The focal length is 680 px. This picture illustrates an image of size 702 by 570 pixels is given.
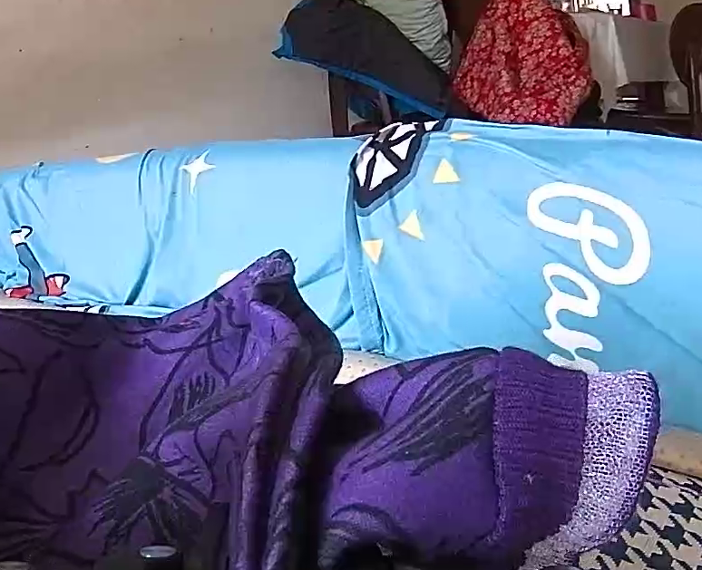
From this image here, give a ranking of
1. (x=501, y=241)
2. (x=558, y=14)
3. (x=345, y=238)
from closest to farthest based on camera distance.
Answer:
(x=501, y=241) → (x=345, y=238) → (x=558, y=14)

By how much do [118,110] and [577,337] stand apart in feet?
5.832

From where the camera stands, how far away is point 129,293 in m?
0.676

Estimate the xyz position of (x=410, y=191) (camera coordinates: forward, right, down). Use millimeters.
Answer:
(479, 43, -67)

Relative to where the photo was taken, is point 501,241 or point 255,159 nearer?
point 501,241

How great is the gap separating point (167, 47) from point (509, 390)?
6.864 feet

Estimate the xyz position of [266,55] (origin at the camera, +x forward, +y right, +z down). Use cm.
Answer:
(225.1, -27.8, -80.3)

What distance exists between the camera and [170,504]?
0.155 metres

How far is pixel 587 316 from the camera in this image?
16.07 inches

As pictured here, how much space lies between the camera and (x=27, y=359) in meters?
0.221

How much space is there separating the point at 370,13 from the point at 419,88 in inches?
10.99

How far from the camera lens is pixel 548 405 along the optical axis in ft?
0.379

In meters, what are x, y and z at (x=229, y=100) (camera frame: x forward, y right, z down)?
(2.167, -0.389, -0.620)

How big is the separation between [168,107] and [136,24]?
0.940 ft

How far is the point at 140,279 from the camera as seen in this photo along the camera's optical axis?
26.11 inches

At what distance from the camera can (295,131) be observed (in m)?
2.373

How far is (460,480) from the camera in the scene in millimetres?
105

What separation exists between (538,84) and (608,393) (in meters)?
1.750

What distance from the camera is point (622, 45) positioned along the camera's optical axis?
2007mm

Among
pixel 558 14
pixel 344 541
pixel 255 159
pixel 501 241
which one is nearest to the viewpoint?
pixel 344 541

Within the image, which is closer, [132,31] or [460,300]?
[460,300]

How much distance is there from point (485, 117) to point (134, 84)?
1.050 meters

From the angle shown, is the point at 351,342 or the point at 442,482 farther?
the point at 351,342
